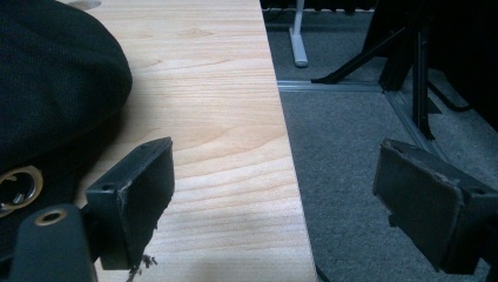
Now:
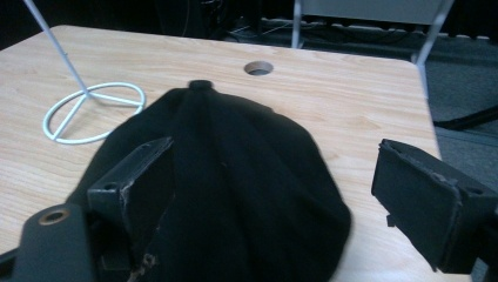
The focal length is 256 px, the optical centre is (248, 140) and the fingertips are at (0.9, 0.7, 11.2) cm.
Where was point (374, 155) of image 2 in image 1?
[201, 54]
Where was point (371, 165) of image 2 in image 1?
[198, 62]
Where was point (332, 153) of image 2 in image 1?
[156, 60]
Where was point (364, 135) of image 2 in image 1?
[195, 41]
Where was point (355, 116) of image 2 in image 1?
[187, 29]
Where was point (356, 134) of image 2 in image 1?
[186, 42]
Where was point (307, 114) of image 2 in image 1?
[132, 34]
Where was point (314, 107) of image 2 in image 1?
[142, 28]
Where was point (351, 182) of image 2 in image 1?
[171, 79]
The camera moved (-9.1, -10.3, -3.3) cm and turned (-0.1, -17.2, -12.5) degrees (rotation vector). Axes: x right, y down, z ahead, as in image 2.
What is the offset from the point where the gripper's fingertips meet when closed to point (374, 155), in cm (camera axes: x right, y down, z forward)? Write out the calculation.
In image 1: (201, 54)
Lens distortion: small
Corrected for the turn = (201, 54) rotated by (0.1, 17.2, 12.5) degrees = (298, 54)
Shift in y = 54 - 155 = -101 px
Pixels from centre = 54 - 140 = -86 px
Depth = (focal length * move down - pixels from centre * move ahead) / shift = (256 * (-10.3) - (-86) * (-3.3)) / (-101) = (-2636.8 - 283.8) / (-101) = -2920.6 / (-101) = 28.9 cm
Right of the camera = (x - centre x) * depth / focal length = (374 - 248) * 28.9 / 256 = 14.2 cm
Down from the camera = (y - centre y) * depth / focal length = (155 - 140) * 28.9 / 256 = 1.7 cm
Offset = (right, down, depth) - fingertips = (14.2, 1.7, 28.9) - (0.9, 0.7, 11.2) = (13.3, 1.0, 17.7) cm
Between the fingers? no
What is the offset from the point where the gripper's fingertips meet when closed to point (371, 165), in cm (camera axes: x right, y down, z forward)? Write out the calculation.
In image 1: (198, 62)
Lens distortion: small
Corrected for the turn = (198, 62) rotated by (0.1, 17.2, 12.5) degrees = (293, 61)
Shift in y = 61 - 165 = -104 px
Pixels from centre = 61 - 140 = -79 px
Depth = (focal length * move down - pixels from centre * move ahead) / shift = (256 * (-10.3) - (-79) * (-3.3)) / (-104) = (-2636.8 - 260.7) / (-104) = -2897.5 / (-104) = 27.9 cm
Right of the camera = (x - centre x) * depth / focal length = (371 - 248) * 27.9 / 256 = 13.4 cm
Down from the camera = (y - centre y) * depth / focal length = (165 - 140) * 27.9 / 256 = 2.7 cm
Offset = (right, down, depth) - fingertips = (13.4, 2.7, 27.9) - (0.9, 0.7, 11.2) = (12.5, 2.0, 16.7) cm
Between the fingers? no
